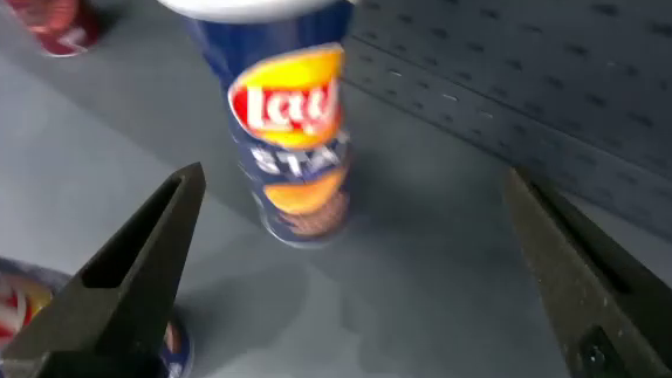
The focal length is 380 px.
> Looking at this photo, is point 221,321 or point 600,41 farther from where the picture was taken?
point 221,321
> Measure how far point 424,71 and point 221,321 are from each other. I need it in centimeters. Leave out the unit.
22.8
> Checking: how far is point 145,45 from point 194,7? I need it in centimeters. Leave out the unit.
34.1
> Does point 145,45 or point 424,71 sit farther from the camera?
point 145,45
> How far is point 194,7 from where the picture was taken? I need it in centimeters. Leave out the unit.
9.0
